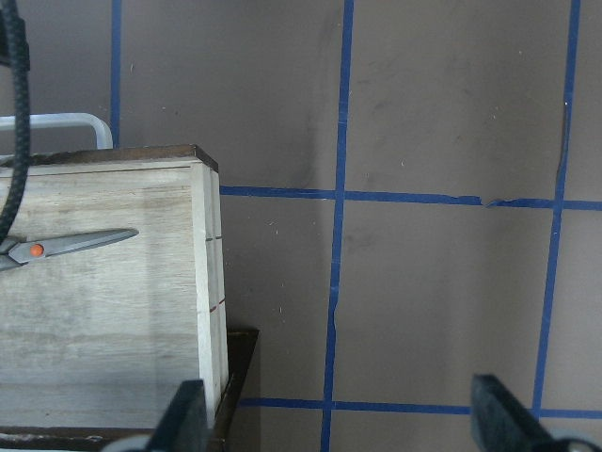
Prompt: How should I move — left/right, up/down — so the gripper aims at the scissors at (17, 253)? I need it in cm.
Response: left 24.8, up 1.6

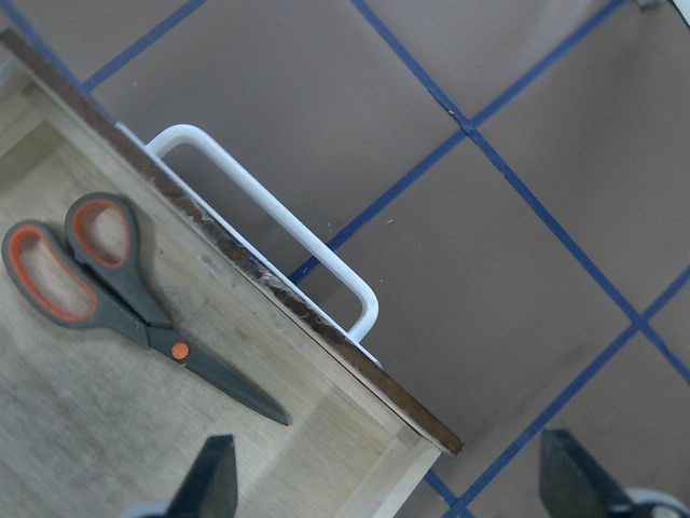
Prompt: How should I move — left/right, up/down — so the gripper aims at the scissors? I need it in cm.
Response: left 15.8, up 3.8

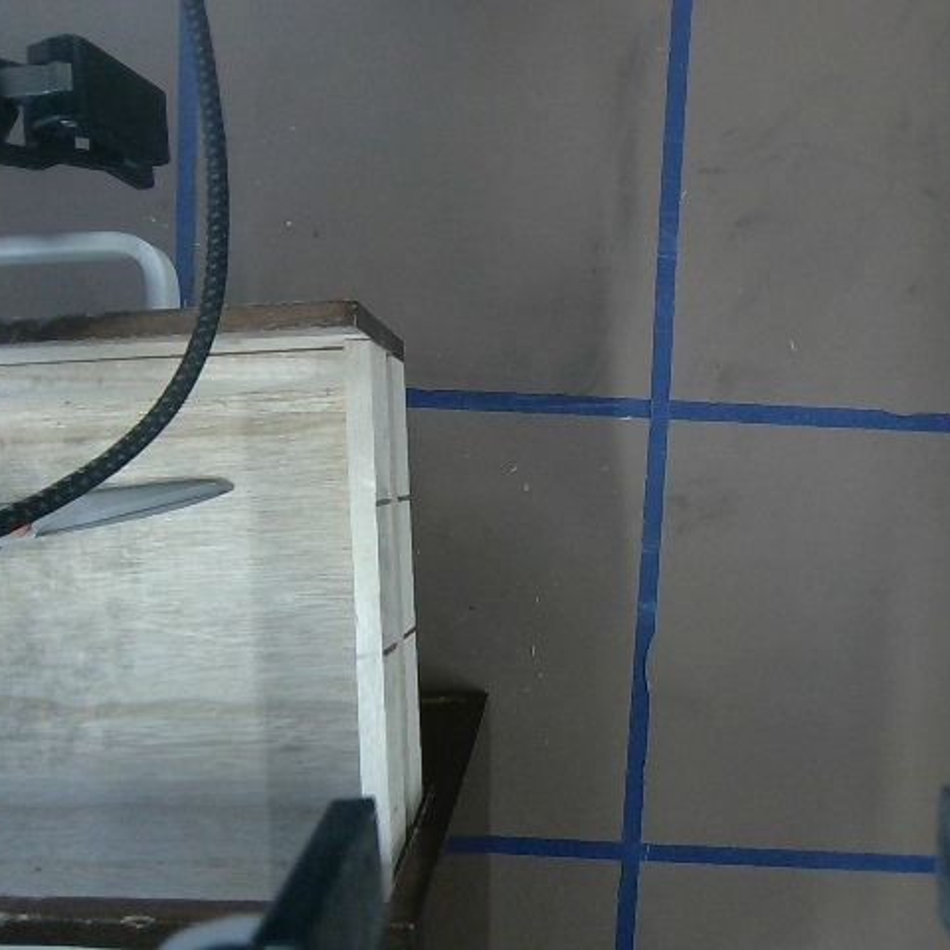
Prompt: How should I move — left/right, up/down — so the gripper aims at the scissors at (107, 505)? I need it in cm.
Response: left 19.9, up 2.7

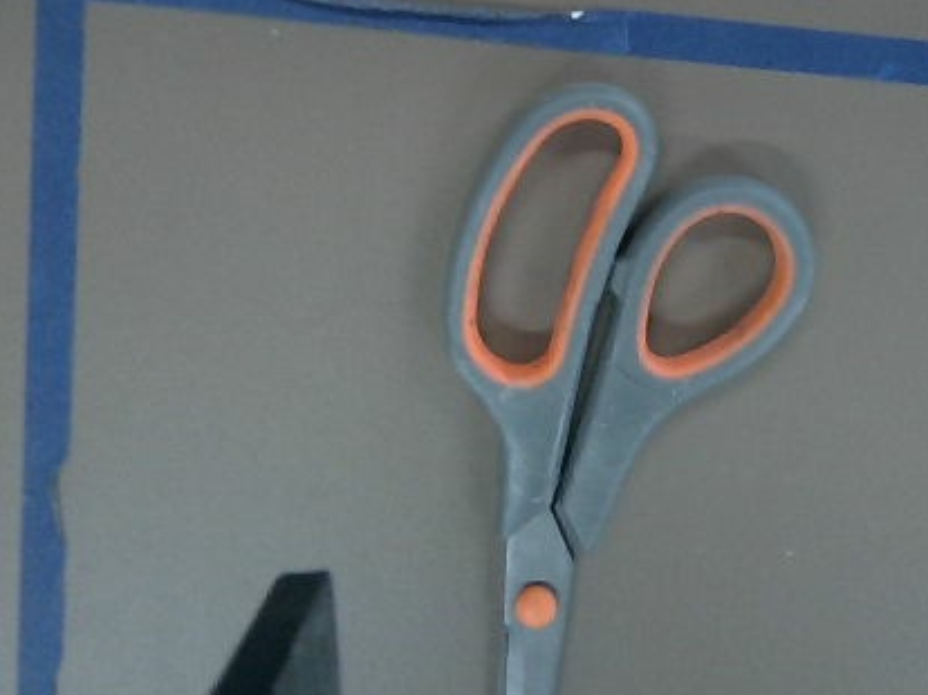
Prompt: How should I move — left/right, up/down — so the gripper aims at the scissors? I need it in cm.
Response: left 0.5, up 1.6

